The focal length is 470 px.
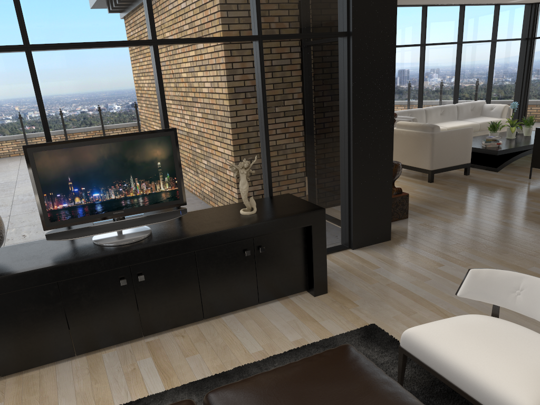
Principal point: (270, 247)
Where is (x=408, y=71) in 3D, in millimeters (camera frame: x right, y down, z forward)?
(2765, -3498, 9298)

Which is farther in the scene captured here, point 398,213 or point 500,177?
point 500,177

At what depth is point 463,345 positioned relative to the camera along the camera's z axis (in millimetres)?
2293

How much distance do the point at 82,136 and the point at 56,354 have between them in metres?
1.58

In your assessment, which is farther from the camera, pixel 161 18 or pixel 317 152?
pixel 317 152

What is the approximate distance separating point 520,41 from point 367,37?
27.1 feet

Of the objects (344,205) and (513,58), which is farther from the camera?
(513,58)

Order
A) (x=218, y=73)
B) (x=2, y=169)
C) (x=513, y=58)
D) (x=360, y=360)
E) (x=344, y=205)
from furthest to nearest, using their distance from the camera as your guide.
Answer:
(x=513, y=58)
(x=344, y=205)
(x=218, y=73)
(x=2, y=169)
(x=360, y=360)

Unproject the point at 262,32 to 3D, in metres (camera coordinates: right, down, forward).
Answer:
(-0.06, -1.76, 3.81)

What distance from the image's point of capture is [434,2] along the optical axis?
28.7 ft

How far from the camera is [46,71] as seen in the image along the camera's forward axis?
3.24m

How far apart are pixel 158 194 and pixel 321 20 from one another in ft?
6.93

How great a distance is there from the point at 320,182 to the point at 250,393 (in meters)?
2.81

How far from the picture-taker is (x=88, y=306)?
3147 millimetres

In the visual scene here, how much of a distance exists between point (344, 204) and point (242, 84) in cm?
157

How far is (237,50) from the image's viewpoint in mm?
3768

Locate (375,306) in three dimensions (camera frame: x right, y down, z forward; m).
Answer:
(0.82, 0.47, 3.64)

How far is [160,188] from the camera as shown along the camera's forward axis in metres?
3.34

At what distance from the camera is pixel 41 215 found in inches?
120

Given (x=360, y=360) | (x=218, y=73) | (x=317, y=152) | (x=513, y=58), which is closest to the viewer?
(x=360, y=360)

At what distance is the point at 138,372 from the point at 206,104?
84.5 inches

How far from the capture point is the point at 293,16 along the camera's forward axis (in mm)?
3885

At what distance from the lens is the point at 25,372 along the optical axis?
10.3 feet
